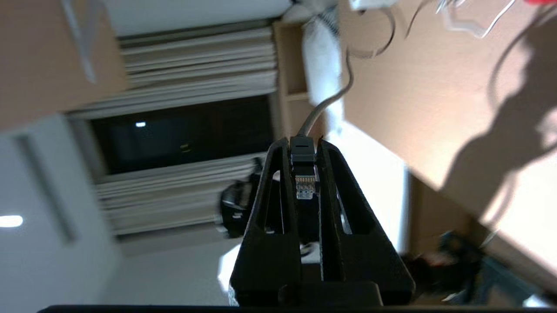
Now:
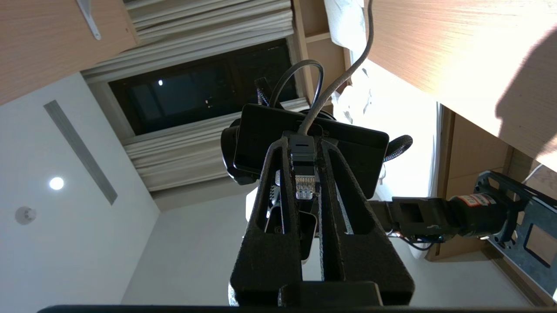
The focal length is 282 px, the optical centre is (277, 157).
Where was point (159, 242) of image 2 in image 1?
[117, 293]
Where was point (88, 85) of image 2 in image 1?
[68, 122]
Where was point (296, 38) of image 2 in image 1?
[279, 95]
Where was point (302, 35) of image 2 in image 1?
[284, 93]
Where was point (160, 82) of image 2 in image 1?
[141, 124]
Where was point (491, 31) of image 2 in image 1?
[442, 107]
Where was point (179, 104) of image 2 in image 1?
[159, 147]
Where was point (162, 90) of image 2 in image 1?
[142, 132]
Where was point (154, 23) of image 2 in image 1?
[145, 69]
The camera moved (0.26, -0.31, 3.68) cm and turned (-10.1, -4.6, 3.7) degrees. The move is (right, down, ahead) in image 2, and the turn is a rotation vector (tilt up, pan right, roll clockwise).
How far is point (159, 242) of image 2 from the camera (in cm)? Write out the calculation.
Match in image 1: (117, 293)
Lens distortion: small
Corrected for the turn = (117, 293) rotated by (10.1, 4.6, -3.7) degrees = (161, 240)
Disparity in x = 161 - 159 = 2 px, too small to triangulate
Depth by eye ≈ 275.0 cm
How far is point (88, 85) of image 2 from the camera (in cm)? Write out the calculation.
Match in image 1: (68, 122)
Lens distortion: small
Corrected for the turn = (68, 122) rotated by (10.1, 4.6, -3.7) degrees = (92, 86)
Disparity in x = 92 - 88 = 4 px, too small to triangulate
Depth by eye ≈ 251.4 cm
